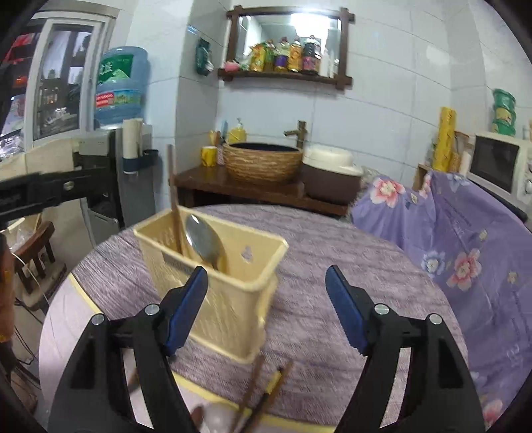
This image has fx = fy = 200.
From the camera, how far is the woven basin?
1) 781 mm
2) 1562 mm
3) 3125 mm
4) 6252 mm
1
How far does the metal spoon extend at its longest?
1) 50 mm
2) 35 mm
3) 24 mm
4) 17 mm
1
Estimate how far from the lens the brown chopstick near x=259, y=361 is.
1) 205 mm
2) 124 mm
1
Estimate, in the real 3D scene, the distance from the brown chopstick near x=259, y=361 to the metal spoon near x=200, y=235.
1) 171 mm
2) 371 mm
1
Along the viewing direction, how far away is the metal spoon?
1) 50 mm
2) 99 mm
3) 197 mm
3
